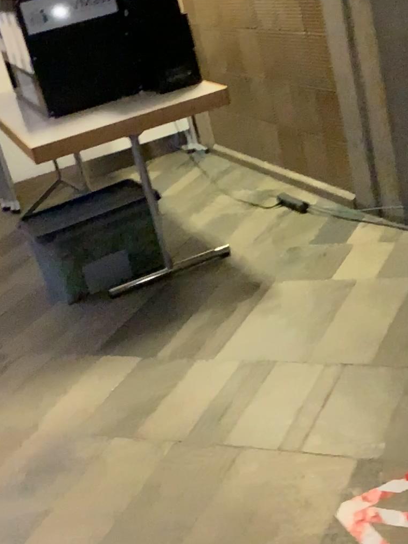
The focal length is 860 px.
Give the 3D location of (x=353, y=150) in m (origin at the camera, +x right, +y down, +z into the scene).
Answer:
(0.64, -0.53, 3.64)

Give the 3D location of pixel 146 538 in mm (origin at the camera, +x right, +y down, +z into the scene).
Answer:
(-144, 674, 2212)

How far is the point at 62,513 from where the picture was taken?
2.39 metres

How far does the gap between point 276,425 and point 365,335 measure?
0.54m

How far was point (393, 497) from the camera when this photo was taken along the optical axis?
212 centimetres

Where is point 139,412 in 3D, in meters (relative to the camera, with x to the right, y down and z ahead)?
(-0.21, 0.45, 2.79)

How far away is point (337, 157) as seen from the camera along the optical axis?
3.95 meters

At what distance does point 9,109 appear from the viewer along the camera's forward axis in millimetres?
4119

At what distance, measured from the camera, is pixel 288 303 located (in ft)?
10.7

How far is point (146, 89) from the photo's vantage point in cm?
368

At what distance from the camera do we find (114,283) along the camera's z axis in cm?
375

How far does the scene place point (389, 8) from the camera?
132 inches

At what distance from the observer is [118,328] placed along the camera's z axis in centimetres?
340

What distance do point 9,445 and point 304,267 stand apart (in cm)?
140
